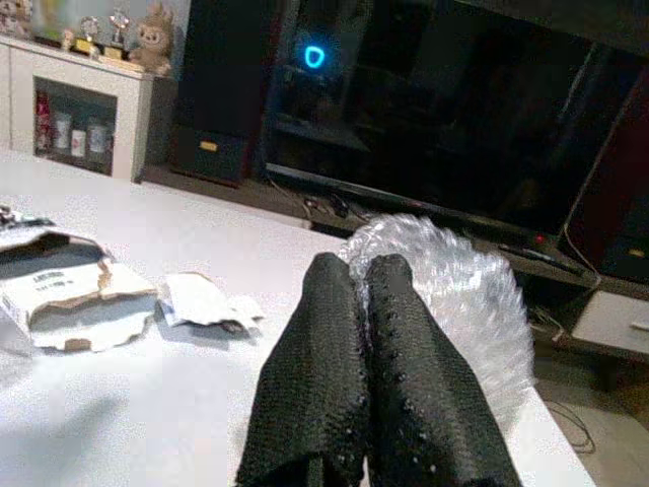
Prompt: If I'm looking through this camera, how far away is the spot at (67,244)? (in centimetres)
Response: 45.4 cm

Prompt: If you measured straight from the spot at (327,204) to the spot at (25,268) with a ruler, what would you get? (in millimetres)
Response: 998 mm

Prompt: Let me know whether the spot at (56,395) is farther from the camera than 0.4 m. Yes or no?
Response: No

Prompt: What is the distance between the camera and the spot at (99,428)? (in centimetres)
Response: 26.6 cm

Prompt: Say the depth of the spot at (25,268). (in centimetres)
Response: 42.2 cm

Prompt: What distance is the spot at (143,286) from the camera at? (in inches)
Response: 15.2 in

